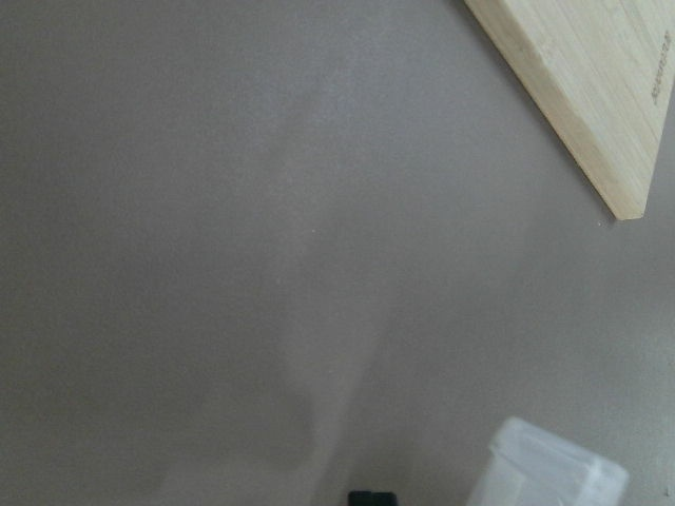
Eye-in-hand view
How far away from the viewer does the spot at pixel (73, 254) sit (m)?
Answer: 0.133 metres.
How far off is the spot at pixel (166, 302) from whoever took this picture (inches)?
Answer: 5.8 inches.
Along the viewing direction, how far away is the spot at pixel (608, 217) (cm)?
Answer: 33.2 centimetres.
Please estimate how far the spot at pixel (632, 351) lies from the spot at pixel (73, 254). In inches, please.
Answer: 14.2 inches.
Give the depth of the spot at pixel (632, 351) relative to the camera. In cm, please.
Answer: 34.8 centimetres.
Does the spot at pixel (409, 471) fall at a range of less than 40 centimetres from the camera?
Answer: Yes.
